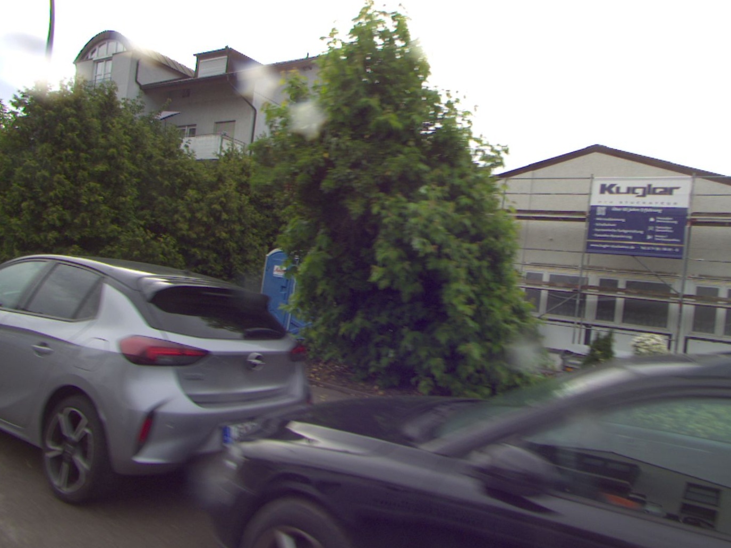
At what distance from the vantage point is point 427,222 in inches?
232

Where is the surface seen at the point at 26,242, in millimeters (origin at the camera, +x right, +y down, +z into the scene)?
(-7030, -616, 11621)

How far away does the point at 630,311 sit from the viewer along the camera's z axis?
1416 cm

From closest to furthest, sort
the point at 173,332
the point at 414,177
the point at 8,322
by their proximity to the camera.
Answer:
the point at 173,332 < the point at 8,322 < the point at 414,177

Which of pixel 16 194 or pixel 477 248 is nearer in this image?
pixel 477 248

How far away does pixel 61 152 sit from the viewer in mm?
11788

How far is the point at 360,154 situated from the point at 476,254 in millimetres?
1792

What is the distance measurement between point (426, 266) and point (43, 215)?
9009 millimetres

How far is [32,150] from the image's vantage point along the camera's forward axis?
39.1 feet

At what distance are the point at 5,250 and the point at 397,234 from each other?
1004 cm

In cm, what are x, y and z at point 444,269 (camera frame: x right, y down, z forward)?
(94, -5, 609)

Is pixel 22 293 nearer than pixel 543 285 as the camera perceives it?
Yes

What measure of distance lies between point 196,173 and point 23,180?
3981mm

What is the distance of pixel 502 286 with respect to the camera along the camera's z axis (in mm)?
6612

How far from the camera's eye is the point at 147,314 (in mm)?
3415

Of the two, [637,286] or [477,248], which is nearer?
[477,248]

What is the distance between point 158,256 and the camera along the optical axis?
1244 cm

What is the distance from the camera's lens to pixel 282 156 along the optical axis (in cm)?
686

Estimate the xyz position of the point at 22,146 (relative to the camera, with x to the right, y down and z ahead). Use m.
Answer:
(-7.36, -2.64, 12.11)

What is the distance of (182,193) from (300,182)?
9005 millimetres

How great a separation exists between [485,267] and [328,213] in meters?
2.18

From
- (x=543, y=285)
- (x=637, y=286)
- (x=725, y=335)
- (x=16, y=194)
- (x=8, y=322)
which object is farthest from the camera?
(x=543, y=285)

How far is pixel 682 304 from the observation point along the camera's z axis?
1264cm
